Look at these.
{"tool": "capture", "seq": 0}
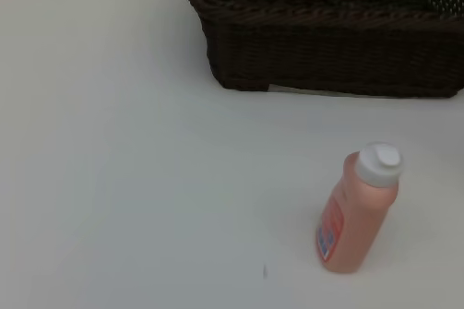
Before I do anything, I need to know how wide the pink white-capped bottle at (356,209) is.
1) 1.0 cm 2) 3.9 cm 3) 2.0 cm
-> 2) 3.9 cm
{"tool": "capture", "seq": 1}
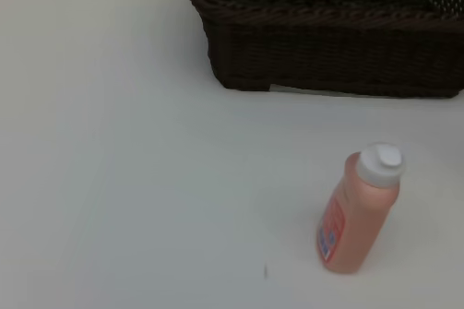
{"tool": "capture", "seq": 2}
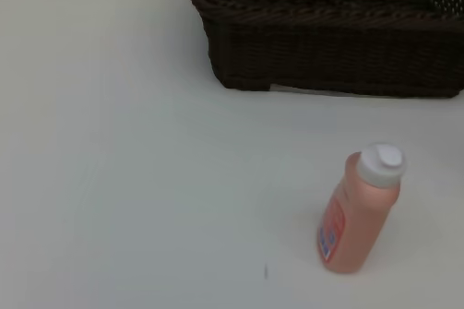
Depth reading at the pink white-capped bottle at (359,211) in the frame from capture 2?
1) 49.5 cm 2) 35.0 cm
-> 2) 35.0 cm
